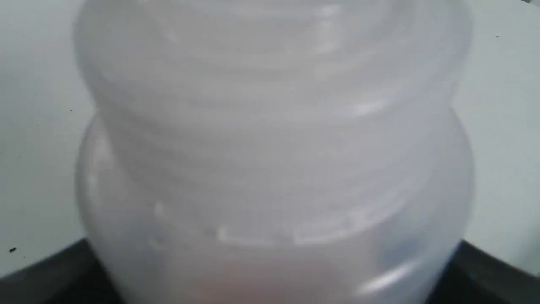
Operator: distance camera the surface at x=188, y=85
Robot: 30.8 cm
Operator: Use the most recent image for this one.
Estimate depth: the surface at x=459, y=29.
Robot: 38.2 cm
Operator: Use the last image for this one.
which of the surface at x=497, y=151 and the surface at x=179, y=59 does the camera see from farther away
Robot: the surface at x=179, y=59
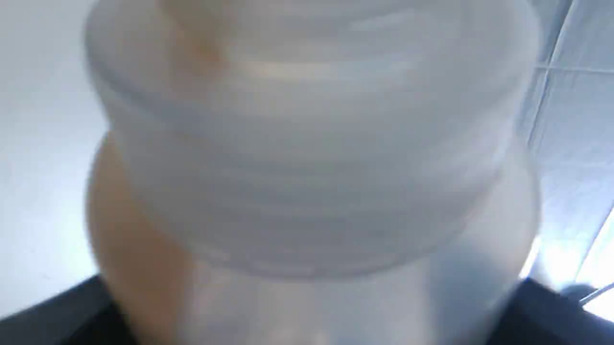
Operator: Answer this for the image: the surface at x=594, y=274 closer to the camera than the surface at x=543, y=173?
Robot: no
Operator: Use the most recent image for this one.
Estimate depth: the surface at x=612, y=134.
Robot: 115.5 cm
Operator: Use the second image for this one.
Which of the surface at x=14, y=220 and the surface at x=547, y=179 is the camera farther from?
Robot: the surface at x=547, y=179
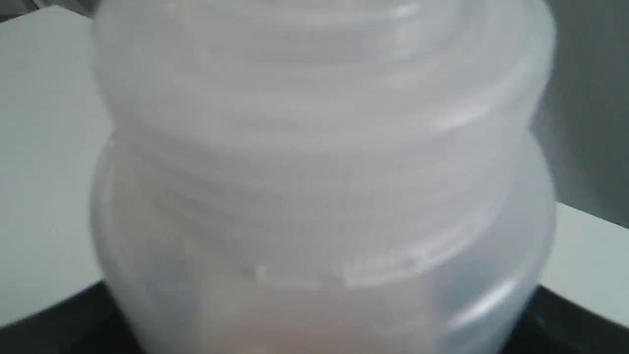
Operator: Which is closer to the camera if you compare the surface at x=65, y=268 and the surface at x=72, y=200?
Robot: the surface at x=65, y=268
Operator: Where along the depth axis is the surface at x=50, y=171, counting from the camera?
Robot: 44.9 cm
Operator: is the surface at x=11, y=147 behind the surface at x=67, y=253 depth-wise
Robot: yes
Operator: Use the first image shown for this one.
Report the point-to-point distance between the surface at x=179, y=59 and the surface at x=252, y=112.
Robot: 8.4 cm
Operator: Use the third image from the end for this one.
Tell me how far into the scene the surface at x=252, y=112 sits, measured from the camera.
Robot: 29.6 cm
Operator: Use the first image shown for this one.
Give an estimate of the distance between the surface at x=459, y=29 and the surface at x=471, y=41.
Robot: 2.3 cm
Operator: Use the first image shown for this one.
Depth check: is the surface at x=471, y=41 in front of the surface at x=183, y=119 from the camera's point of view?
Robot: no
